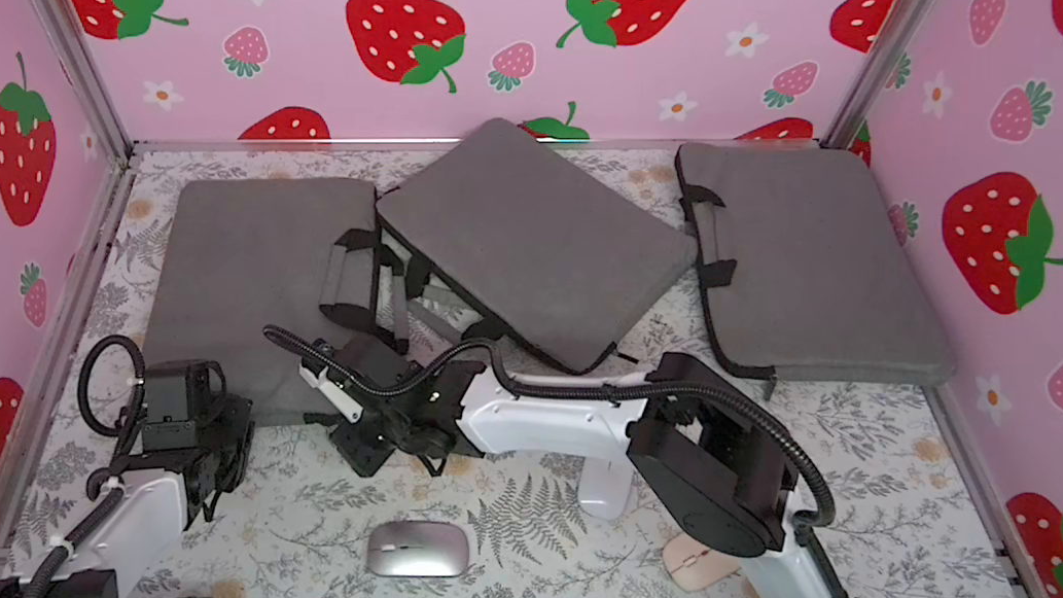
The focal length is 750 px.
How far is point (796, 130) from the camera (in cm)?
127.3
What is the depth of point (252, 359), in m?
0.96
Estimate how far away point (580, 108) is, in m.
1.23
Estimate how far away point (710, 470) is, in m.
0.52
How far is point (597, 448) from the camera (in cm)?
55.9
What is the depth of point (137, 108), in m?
1.20
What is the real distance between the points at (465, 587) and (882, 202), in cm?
83.0
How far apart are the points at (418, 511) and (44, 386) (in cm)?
53.8
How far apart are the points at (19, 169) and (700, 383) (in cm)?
88.4
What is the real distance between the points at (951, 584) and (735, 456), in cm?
49.6
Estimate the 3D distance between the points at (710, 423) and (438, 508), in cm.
40.3
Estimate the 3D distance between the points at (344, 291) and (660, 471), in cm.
59.2
